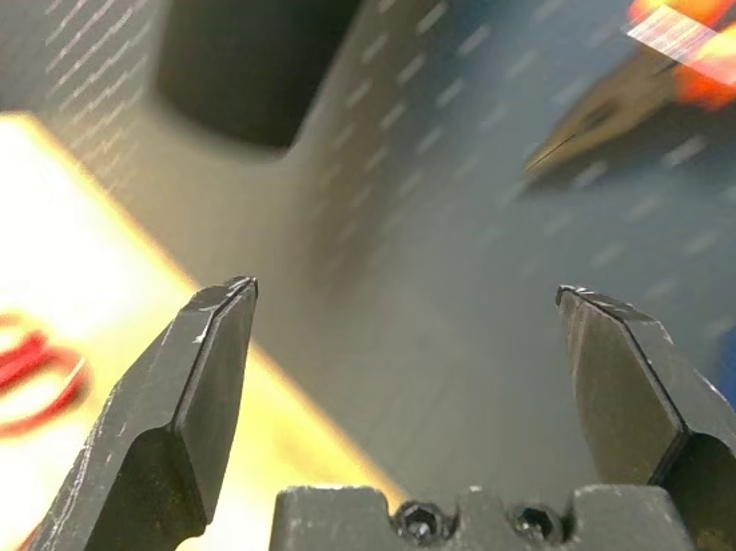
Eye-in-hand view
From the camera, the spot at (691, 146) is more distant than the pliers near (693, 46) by 3.3 cm.
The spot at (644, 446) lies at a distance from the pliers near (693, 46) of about 13.4 cm.
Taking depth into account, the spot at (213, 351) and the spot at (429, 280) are 19.4 cm apart.
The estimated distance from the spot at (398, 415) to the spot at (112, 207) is 31.4 cm.
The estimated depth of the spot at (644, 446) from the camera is 8.6 cm.
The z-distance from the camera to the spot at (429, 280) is 27.9 cm.
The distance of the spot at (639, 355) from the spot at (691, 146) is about 13.8 cm.
